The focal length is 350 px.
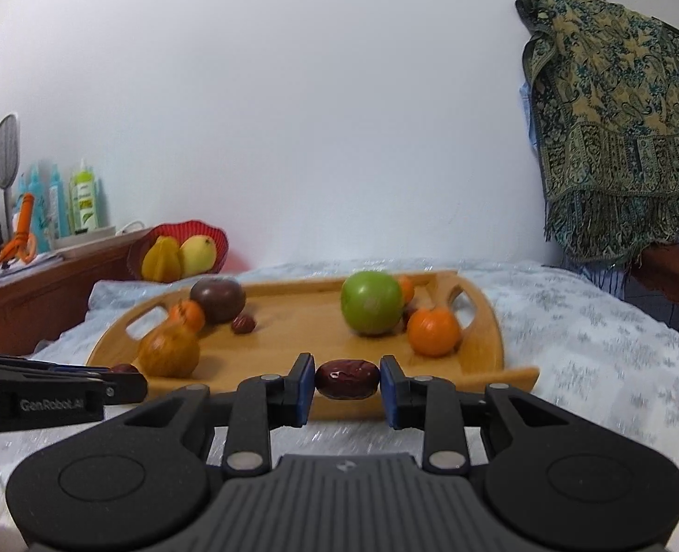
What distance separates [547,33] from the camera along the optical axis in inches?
20.31

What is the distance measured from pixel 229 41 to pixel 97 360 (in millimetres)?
764

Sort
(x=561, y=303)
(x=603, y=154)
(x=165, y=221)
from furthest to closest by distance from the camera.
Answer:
(x=165, y=221) > (x=603, y=154) > (x=561, y=303)

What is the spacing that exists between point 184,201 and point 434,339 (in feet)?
2.399

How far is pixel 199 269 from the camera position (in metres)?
0.609

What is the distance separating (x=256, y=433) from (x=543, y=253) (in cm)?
81.6

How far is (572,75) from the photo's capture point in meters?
0.512

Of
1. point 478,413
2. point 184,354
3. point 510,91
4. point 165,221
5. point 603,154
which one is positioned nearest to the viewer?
point 478,413

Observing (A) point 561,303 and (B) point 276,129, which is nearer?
(A) point 561,303

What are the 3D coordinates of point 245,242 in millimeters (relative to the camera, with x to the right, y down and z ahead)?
(-219, -79, 787)

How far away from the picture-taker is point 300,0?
0.624 m

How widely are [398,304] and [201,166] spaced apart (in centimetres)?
66.2

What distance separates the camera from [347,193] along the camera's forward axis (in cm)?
73.4

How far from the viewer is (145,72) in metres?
0.699

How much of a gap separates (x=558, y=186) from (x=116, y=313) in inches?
33.63

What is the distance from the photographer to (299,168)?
2.400 feet

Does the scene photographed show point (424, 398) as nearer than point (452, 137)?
Yes

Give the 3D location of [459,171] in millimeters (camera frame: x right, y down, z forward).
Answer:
(257, -226, 693)

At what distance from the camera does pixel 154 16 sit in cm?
65.2

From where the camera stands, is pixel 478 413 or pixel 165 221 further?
pixel 165 221

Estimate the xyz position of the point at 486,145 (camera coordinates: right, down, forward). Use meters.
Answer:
(0.319, -0.285, 0.670)

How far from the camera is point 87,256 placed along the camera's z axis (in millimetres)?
524

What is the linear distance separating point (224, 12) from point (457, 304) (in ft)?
2.803
